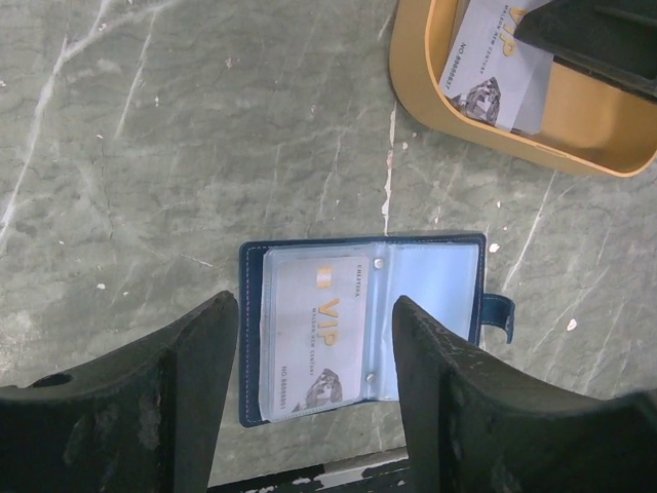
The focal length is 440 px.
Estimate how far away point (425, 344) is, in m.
0.10
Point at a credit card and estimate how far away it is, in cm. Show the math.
Position in the image: (319, 285)
Opposite edges: (312, 409), (320, 258)
Apparent size = √((320 − 312)² + (409 − 258)²) = 151 px
Actual size ≈ 8.6 cm
Distance from the camera = focal length × actual size / apparent size = 440 × 8.6 / 151 = 25.1 cm
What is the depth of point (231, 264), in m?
0.23
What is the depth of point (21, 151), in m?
0.18
